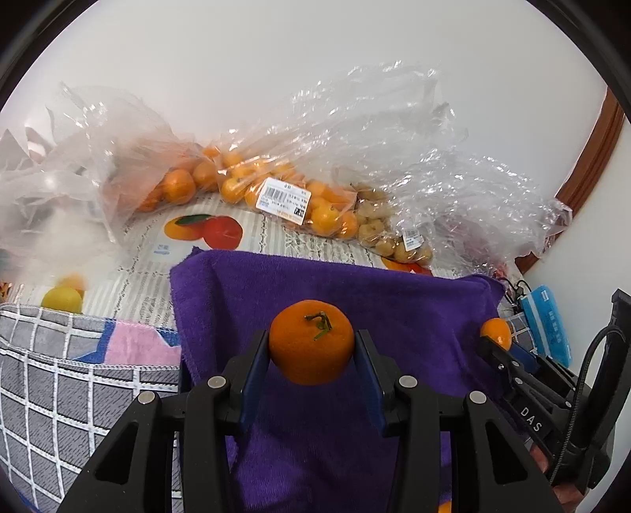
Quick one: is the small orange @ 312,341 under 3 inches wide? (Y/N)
Y
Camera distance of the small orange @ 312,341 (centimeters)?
10.3 centimeters
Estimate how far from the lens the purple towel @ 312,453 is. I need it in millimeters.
131 millimeters
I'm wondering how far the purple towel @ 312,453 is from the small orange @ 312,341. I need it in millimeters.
95 millimeters
